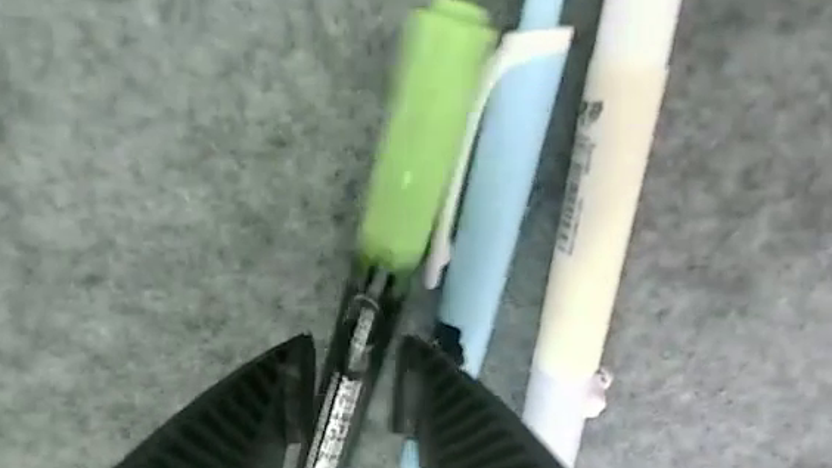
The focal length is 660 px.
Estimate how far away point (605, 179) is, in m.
0.118
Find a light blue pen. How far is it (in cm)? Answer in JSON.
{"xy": [525, 70], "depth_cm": 11.0}
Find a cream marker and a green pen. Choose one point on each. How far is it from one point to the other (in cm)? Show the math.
Cream marker: at (627, 76), depth ≈ 11.1 cm
Green pen: at (450, 36), depth ≈ 10.6 cm
Gap across the image ≈ 3.1 cm
Depth gap = 11.1 - 10.6 = 0.5 cm
Distance = sqrt(gap across the image^2 + depth gap^2) = sqrt(3.1^2 + 0.5^2) = 3.1 cm
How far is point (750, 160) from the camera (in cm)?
12.4
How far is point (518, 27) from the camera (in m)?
0.113
